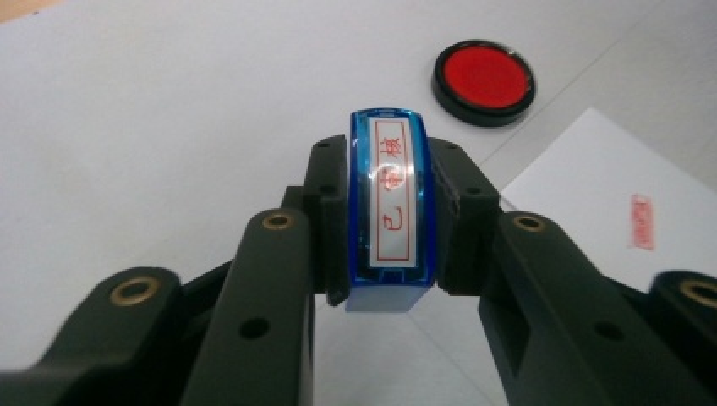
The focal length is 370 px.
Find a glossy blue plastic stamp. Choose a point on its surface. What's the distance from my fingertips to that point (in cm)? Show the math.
Where the fingertips would meet: pixel (374, 187), depth ≈ 10.8 cm
Glossy blue plastic stamp: pixel (391, 219), depth ≈ 9.6 cm
Ahead = object depth − fingertip depth = 9.6 − 10.8 = -1.2 cm
Right of the fingertips ≈ 0.4 cm
Down from the fingertips ≈ 0.9 cm
Distance = √(ahead² + right² + down²) = √((-1.2)² + 0.4² + 0.9²) = 1.6 cm
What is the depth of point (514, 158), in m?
0.23
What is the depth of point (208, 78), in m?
0.24
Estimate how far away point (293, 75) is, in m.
0.25
